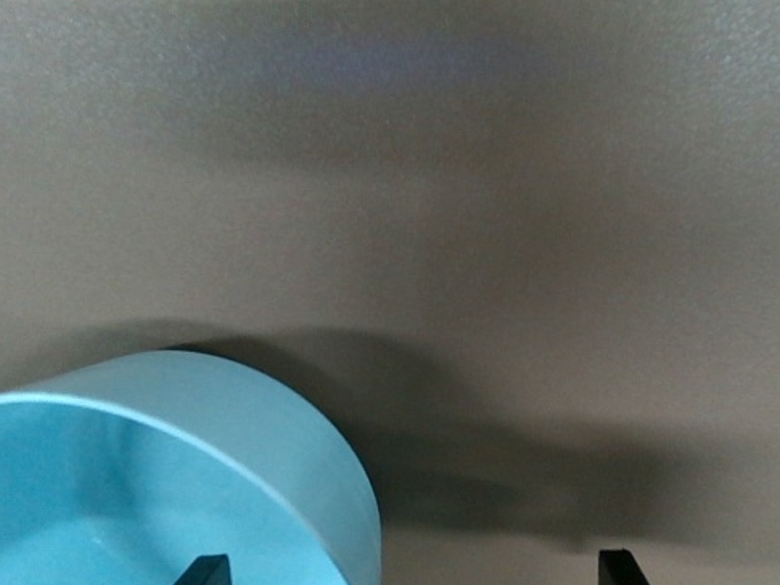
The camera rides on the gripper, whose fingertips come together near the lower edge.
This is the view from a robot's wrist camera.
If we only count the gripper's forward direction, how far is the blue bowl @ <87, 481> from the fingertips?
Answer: Roughly 22 millimetres
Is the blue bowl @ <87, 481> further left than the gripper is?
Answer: Yes
